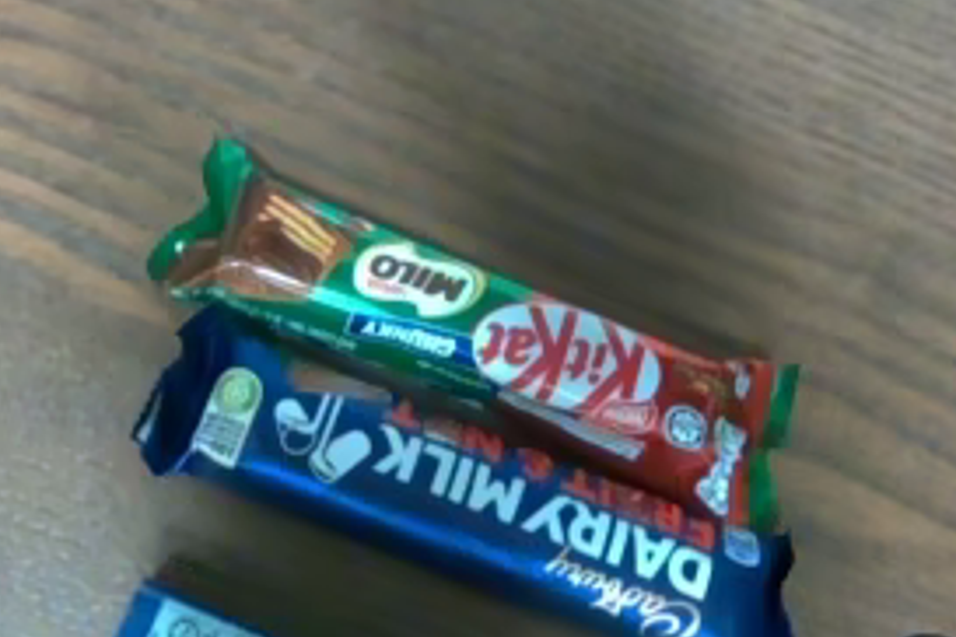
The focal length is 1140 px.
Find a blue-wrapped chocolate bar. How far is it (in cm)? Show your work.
Position in the image: (590, 551)
Endpoints: (163, 380), (788, 627)
Size in pixels = √((788 - 163)² + (627 - 380)²) = 672 px
Physical size ≈ 13.7 cm
Depth = focal length × physical size / size in pixels = 1140 × 13.7 / 672 = 23.2 cm
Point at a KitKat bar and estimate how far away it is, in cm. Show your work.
Position in the image: (667, 414)
Endpoints: (197, 216), (768, 449)
Size in pixels = √((768 - 197)² + (449 - 216)²) = 617 px
Physical size ≈ 13.2 cm
Depth = focal length × physical size / size in pixels = 1140 × 13.2 / 617 = 24.4 cm
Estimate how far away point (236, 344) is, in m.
0.236
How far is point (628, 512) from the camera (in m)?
0.233
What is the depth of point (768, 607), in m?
0.232
